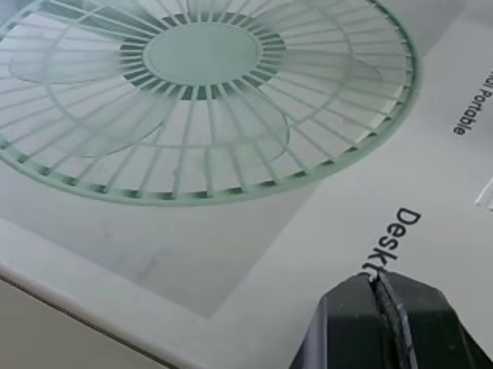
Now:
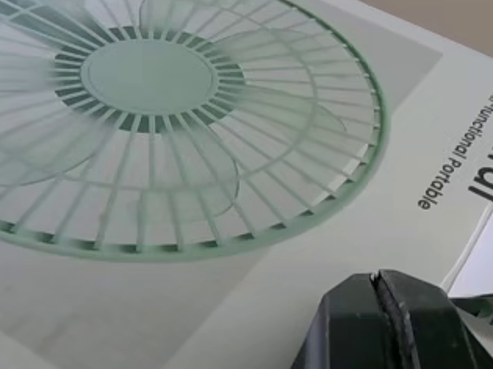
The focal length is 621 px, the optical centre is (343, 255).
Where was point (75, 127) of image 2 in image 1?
[144, 102]
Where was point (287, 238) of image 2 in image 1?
[335, 171]
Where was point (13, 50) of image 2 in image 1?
[84, 47]
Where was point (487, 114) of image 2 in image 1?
out of view
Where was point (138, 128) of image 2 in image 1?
[197, 97]
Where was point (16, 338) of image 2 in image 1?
[118, 271]
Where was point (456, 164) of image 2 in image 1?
[487, 94]
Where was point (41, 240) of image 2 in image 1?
[128, 195]
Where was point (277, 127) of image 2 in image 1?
[319, 82]
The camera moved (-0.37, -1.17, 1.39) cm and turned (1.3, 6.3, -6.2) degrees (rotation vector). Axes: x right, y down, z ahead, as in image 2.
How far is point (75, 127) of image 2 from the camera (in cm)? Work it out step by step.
In image 1: (144, 102)
Lens distortion: small
Without the rotation = (144, 102) rotated by (-1.3, -6.3, 6.2) degrees = (85, 86)
Shift in y = 86 - 127 = -41 px
Pixels from centre = 86 - 255 = -169 px
Depth = (focal length * move down - pixels from centre * move ahead) / shift = (621 * (-1.17) - (-169) * 1.39) / (-41) = (-726.57 - (-234.91)) / (-41) = -491.66 / (-41) = 12.0 cm
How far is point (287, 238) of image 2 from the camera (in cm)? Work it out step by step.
In image 1: (335, 171)
Lens distortion: small
Without the rotation = (335, 171) rotated by (-1.3, -6.3, 6.2) degrees = (275, 181)
Shift in y = 181 - 238 = -57 px
Pixels from centre = 181 - 255 = -74 px
Depth = (focal length * move down - pixels from centre * move ahead) / shift = (621 * (-1.17) - (-74) * 1.39) / (-57) = (-726.57 - (-102.86)) / (-57) = -623.71 / (-57) = 10.9 cm
